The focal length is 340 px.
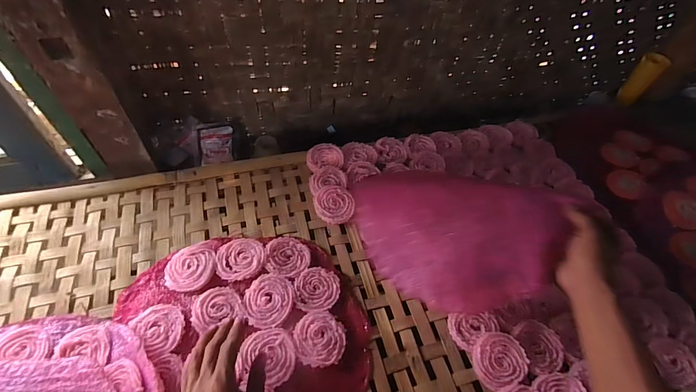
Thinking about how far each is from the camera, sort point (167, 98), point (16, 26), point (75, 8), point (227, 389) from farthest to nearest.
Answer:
point (167, 98) > point (75, 8) > point (16, 26) > point (227, 389)

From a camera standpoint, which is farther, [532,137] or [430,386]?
[532,137]

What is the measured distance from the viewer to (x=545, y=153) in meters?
0.738

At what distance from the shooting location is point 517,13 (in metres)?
0.728

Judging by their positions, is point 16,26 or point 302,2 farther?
point 302,2

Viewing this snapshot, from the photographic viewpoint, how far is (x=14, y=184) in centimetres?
66.8

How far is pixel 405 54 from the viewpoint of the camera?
76.5cm

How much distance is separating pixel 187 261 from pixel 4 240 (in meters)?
0.298

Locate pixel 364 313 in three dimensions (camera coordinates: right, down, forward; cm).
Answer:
(2.6, 18.3, 52.1)

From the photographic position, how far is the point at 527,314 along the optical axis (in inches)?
20.73

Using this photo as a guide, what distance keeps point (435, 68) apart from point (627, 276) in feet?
1.882

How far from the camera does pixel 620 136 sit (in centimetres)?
75.2

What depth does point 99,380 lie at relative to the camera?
412 millimetres

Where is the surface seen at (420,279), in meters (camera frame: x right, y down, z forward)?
(0.108, 0.123, 0.496)

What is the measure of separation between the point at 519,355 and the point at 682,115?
43.12 inches

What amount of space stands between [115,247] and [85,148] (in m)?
0.239

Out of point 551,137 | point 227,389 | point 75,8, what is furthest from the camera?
point 551,137

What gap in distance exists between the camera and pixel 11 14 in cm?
45.5

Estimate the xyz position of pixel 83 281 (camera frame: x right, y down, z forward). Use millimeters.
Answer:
(-402, 130, 510)

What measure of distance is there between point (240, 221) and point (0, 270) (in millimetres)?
352

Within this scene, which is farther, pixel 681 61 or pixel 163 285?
pixel 681 61

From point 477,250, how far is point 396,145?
310 mm

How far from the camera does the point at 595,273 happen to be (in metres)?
0.413
